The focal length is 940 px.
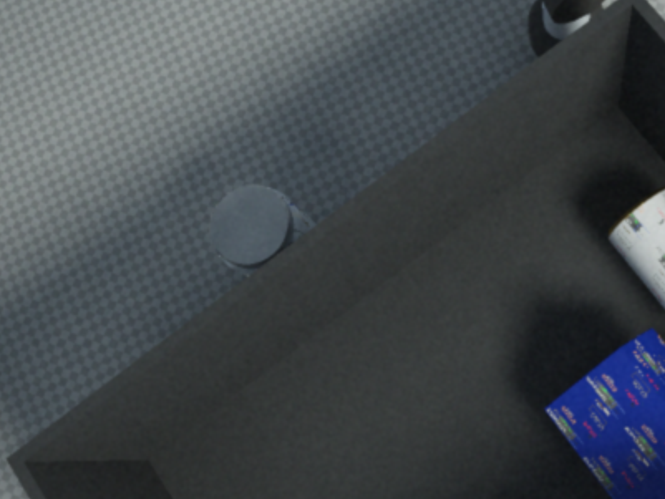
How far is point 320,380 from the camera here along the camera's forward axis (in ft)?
3.02

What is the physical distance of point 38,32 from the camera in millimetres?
1086

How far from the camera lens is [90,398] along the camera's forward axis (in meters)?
0.74

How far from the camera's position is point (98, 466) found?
844mm

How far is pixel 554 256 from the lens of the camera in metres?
0.89

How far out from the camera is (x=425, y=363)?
899mm

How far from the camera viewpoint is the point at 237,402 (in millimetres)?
937
